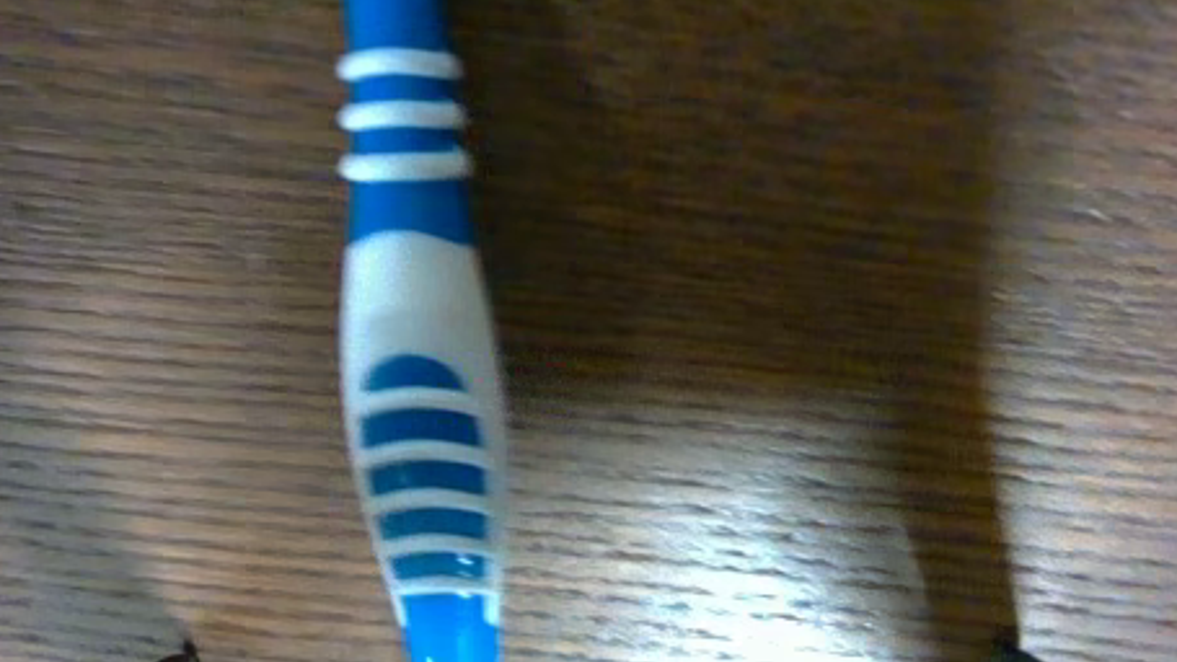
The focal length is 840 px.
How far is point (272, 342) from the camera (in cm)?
7.8
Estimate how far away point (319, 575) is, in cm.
8.9
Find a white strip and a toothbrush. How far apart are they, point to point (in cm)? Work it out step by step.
White strip: at (366, 63), depth ~ 6.3 cm
Toothbrush: at (417, 342), depth ~ 6.6 cm
Difference across the image ~ 2.1 cm
Depth difference = 6.6 - 6.3 = 0.3 cm
Straight-line distance = sqrt(difference across the image**2 + depth difference**2) = sqrt(2.1**2 + 0.3**2) = 2.1 cm
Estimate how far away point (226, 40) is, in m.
0.067
